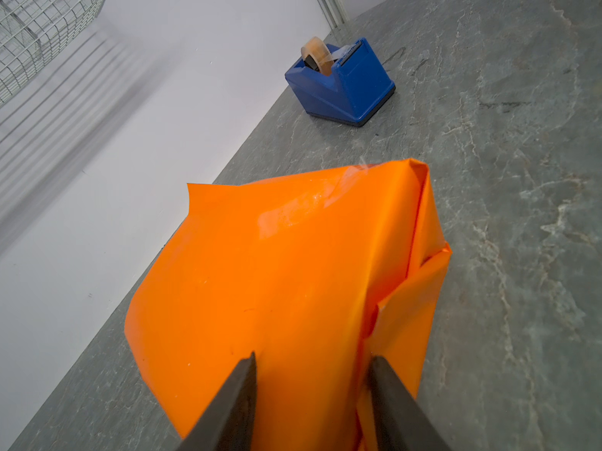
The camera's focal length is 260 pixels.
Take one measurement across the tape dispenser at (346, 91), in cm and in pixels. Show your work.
Physical size ≈ 12.4 cm
Edge pixels: (312, 39), (366, 121)
Size in pixels = √((366 - 312)² + (121 - 39)²) = 98 px
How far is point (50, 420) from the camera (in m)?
0.36
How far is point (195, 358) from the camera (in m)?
0.13
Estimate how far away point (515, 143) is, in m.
0.18
